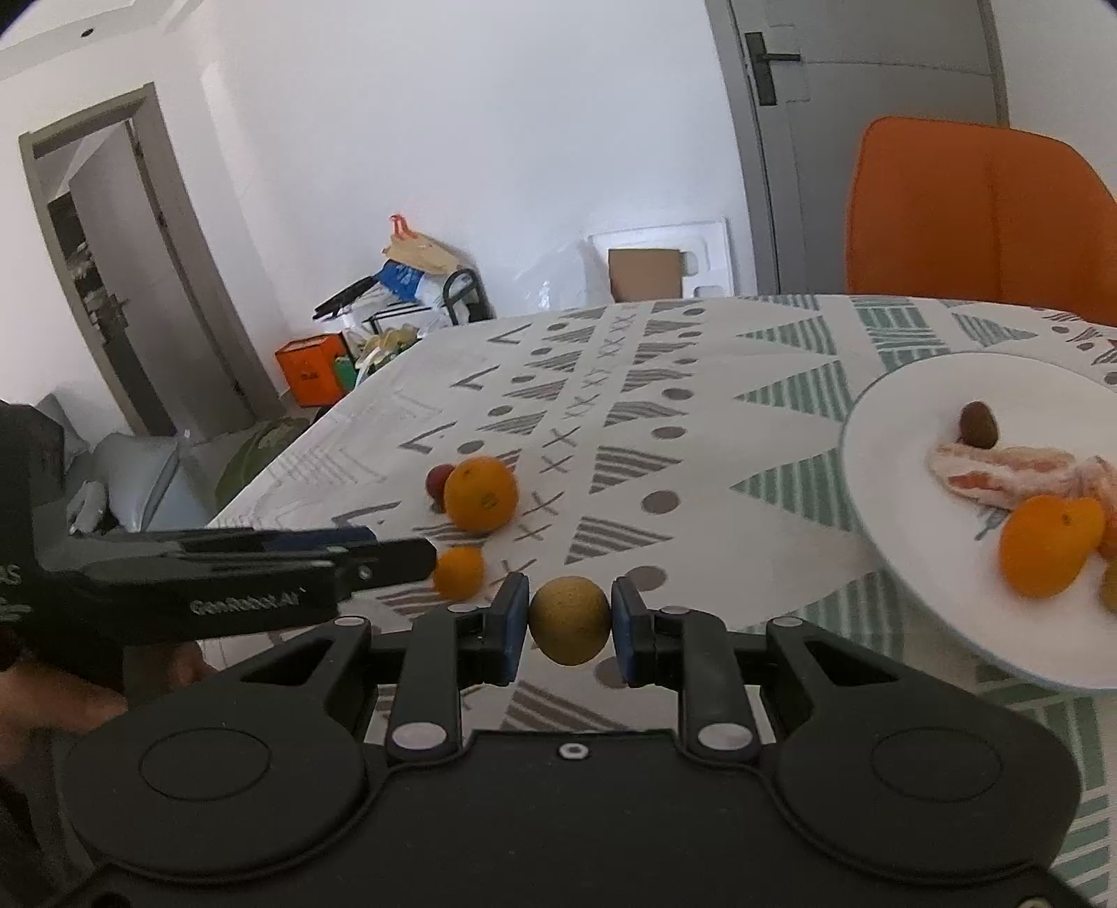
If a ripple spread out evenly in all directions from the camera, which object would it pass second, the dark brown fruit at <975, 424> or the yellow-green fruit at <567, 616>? the dark brown fruit
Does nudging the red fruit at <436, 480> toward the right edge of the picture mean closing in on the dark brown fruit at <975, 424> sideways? yes
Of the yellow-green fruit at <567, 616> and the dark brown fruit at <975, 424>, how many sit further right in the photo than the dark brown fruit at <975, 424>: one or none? none
